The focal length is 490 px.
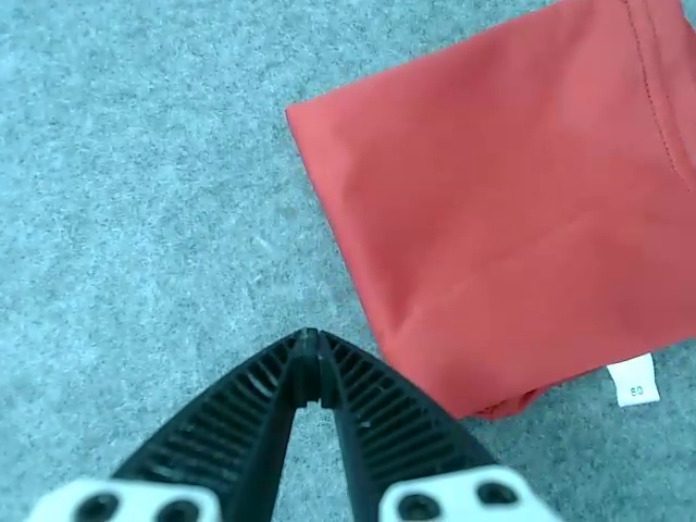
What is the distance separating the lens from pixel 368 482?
80mm

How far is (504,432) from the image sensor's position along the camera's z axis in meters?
0.200

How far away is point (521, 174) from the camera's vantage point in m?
0.211

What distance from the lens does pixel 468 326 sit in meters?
0.193

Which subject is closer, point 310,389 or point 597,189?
point 310,389

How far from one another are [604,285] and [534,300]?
28mm

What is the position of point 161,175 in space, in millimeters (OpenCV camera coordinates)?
(-79, -37, 225)

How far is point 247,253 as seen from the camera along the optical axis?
0.711 ft

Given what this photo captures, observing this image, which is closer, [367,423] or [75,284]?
[367,423]

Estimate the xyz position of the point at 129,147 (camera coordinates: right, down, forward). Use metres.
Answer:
(-0.095, -0.050, 0.228)

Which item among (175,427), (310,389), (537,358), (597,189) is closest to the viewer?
(175,427)

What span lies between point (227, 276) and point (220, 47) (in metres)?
0.113

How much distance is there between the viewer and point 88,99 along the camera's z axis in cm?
23.4

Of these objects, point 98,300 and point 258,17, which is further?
point 258,17

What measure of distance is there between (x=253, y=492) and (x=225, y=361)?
12.5 centimetres

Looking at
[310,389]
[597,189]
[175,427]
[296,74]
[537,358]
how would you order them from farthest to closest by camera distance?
[296,74] → [597,189] → [537,358] → [310,389] → [175,427]

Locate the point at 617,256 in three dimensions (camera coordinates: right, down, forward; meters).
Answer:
(0.112, 0.000, 0.198)

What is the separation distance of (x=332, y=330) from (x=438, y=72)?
0.396 feet

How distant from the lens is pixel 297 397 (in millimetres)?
118

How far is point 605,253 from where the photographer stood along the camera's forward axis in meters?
0.199

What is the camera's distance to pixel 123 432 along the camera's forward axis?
20.1 centimetres

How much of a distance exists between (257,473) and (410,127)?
16.3 centimetres

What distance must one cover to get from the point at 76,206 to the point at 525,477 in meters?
0.222
